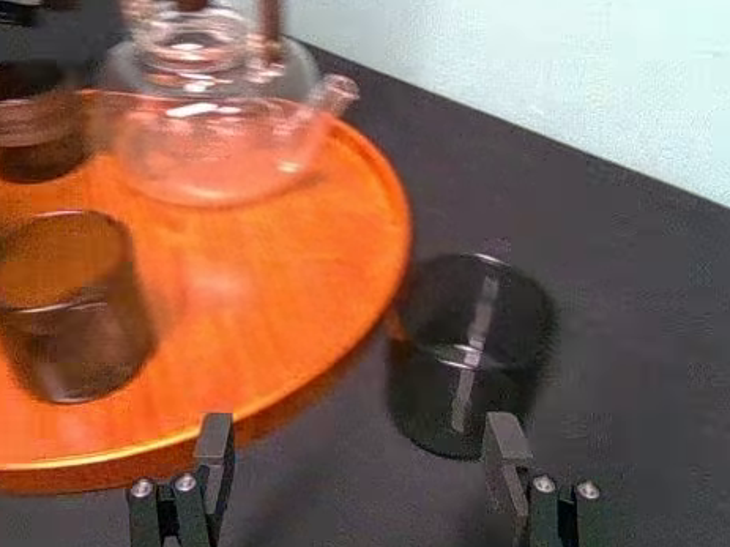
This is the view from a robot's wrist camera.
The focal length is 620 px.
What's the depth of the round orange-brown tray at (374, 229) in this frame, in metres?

0.366 metres

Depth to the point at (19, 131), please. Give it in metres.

0.363 metres

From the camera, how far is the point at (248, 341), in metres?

0.297 metres

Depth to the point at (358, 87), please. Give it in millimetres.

523 millimetres

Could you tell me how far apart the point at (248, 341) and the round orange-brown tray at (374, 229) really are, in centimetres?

10.9 centimetres

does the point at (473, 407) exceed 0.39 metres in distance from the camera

no

